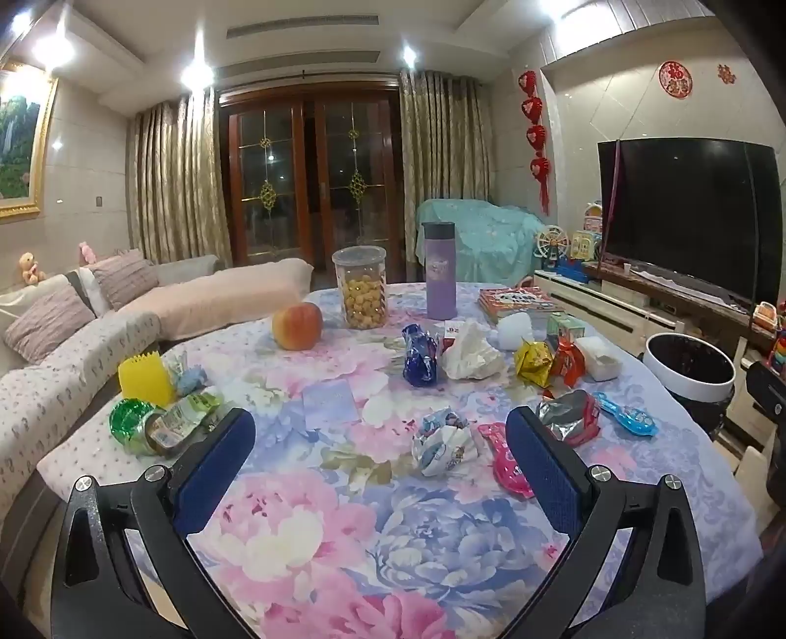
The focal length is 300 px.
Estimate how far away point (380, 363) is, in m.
0.45
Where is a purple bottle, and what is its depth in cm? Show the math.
Position in the image: (437, 234)
Edge pixels: (424, 271), (455, 270)
Size in the image = sqrt((455 - 424)^2 + (271 - 270)^2) = 31 px
Physical size ≈ 6.1 cm
Depth = focal length * physical size / size in the image = 300 * 6.1 / 31 = 59.0 cm
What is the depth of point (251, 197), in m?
2.55
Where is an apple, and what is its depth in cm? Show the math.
Position in the image: (295, 325)
Edge pixels: (272, 326), (322, 326)
Size in the image = 322 - 272 = 50 px
Physical size ≈ 8.8 cm
Depth = focal length * physical size / size in the image = 300 * 8.8 / 50 = 52.8 cm
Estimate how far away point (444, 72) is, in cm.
220.2
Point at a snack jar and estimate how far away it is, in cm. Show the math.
Position in the image: (358, 265)
Edge pixels: (338, 287), (385, 287)
Size in the image = 385 - 338 = 47 px
Physical size ≈ 8.9 cm
Depth = focal length * physical size / size in the image = 300 * 8.9 / 47 = 56.8 cm
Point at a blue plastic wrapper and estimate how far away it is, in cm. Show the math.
Position in the image: (421, 364)
Edge pixels: (405, 355), (437, 355)
Size in the image = 437 - 405 = 32 px
Physical size ≈ 4.2 cm
Depth = focal length * physical size / size in the image = 300 * 4.2 / 32 = 39.4 cm
